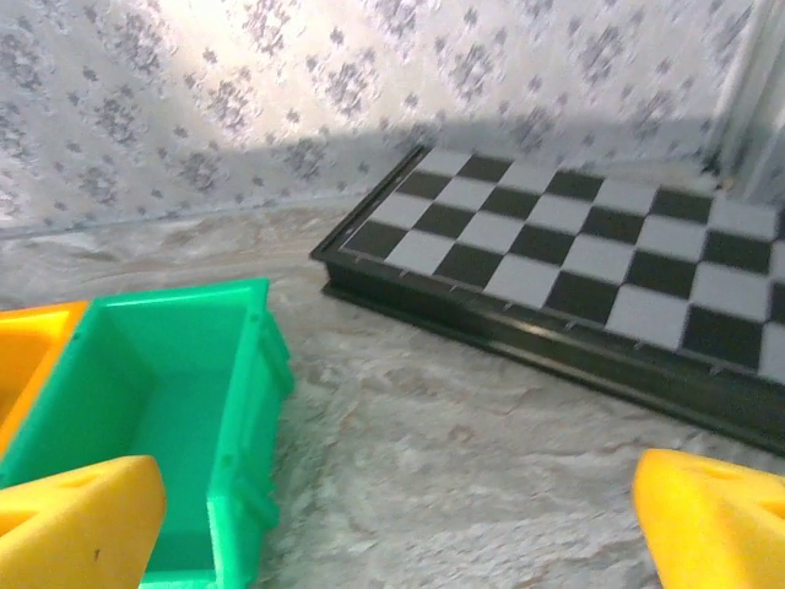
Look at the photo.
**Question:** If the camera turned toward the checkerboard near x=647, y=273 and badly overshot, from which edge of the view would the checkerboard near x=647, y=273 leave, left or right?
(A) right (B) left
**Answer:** B

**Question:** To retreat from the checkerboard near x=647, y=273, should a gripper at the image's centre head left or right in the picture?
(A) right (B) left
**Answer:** B

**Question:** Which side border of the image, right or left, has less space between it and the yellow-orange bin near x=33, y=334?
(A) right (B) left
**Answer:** B

